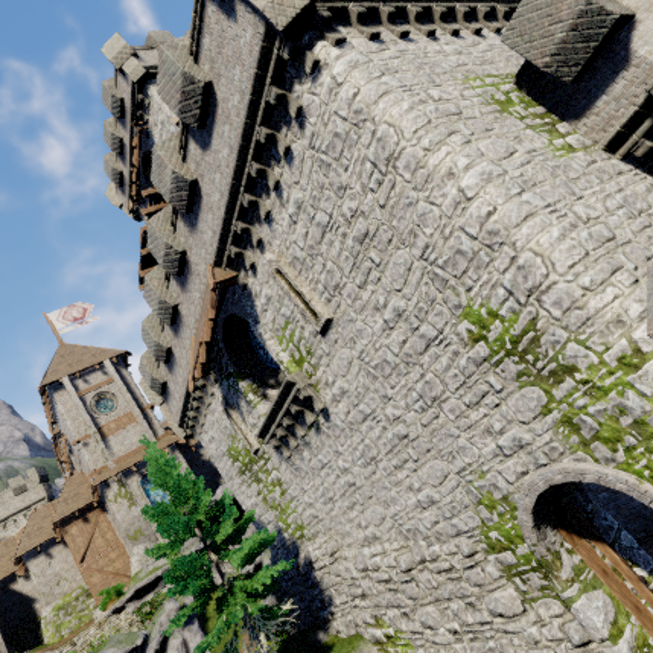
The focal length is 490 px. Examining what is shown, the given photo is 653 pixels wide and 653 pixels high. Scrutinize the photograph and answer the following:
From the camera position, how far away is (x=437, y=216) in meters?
9.24

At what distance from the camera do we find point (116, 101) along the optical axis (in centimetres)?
2748

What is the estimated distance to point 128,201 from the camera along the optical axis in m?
32.3

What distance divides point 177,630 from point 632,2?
28.7 m

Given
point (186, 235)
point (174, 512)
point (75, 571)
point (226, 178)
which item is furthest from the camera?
point (75, 571)

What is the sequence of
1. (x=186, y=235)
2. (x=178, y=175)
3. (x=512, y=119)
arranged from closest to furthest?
1. (x=512, y=119)
2. (x=178, y=175)
3. (x=186, y=235)

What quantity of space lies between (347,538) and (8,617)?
109 feet

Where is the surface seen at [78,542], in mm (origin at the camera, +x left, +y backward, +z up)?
(17714, -33543, -15348)

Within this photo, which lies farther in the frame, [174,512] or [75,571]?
[75,571]

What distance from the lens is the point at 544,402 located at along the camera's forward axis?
9079mm

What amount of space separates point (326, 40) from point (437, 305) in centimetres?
590

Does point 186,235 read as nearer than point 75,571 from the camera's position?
Yes

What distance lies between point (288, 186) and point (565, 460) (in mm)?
8401

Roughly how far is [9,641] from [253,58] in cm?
4195

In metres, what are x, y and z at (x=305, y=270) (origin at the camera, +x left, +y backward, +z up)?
(0.60, -12.75, 1.48)

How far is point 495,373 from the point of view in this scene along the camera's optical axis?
31.5 feet

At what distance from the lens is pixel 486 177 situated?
28.3 ft

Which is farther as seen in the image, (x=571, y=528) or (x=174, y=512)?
(x=174, y=512)

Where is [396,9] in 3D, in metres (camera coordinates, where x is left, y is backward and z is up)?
(-1.60, -11.52, 7.44)

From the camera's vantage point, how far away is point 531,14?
10.2 metres

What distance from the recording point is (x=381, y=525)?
14548 millimetres

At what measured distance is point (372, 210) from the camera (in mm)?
10342

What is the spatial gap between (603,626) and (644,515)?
7.62 metres
